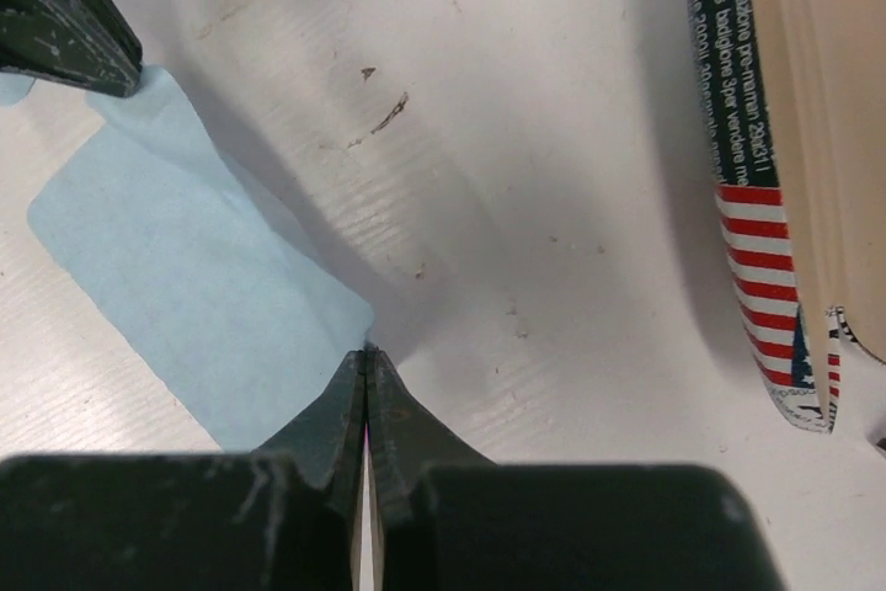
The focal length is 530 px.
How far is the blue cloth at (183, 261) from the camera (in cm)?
20.9
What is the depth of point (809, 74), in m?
0.161
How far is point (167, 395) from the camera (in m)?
0.208
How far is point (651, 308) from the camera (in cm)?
18.3
